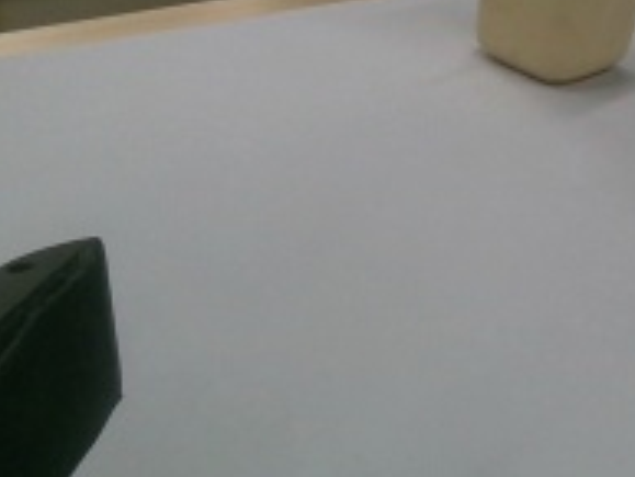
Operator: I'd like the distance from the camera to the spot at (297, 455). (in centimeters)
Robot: Roughly 20.6 cm.
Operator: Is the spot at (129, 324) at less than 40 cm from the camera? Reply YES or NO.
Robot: YES.
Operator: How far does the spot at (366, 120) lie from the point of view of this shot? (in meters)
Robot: Roughly 0.382 m.
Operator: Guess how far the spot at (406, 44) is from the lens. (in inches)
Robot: Roughly 18.7 in.
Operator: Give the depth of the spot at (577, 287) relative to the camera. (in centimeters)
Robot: Roughly 27.2 cm.
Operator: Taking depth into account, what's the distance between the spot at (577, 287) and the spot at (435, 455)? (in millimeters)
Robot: Roughly 103 mm.
